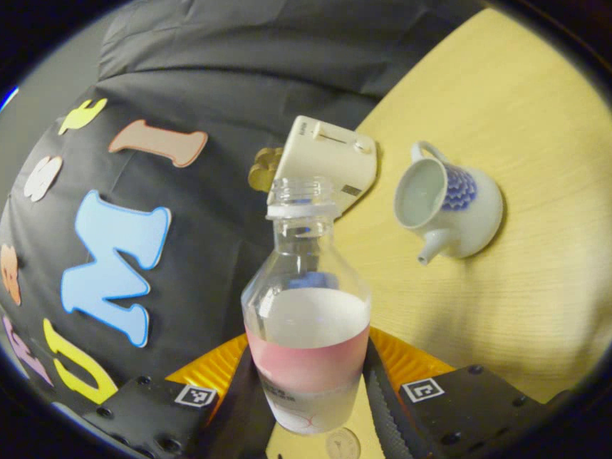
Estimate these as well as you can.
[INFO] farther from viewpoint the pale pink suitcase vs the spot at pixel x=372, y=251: can't see any pale pink suitcase
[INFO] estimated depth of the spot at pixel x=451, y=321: 15.8 centimetres
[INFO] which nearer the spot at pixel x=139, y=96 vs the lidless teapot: the lidless teapot
